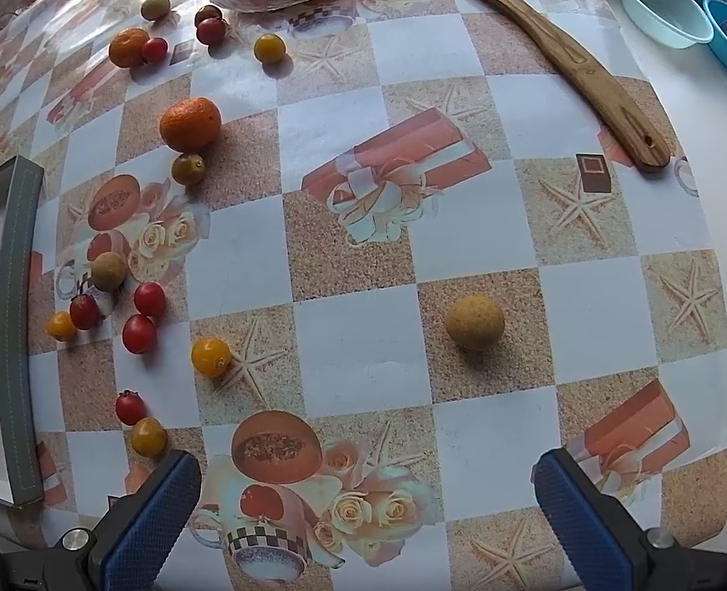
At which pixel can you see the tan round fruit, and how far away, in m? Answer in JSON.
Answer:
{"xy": [473, 323], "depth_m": 0.174}

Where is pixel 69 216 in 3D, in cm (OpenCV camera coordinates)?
(-23.0, -6.9, 24.7)

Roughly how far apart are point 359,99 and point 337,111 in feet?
0.05

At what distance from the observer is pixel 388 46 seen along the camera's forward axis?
228 millimetres

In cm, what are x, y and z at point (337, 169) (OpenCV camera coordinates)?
(-1.5, -7.2, 21.9)

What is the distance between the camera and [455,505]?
0.18m

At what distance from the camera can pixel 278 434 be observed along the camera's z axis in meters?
0.20

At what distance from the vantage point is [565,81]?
209 mm

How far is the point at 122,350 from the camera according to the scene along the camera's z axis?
22.4 cm

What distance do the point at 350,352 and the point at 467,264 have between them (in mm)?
76

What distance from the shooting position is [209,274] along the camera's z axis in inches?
8.71

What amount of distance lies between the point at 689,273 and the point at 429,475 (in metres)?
0.19

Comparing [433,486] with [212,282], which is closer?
[433,486]

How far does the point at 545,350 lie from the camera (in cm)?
19.0

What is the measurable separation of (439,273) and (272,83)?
167 millimetres

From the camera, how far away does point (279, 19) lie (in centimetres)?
24.5

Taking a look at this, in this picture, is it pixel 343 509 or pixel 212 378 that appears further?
pixel 212 378

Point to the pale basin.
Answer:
(665,7)
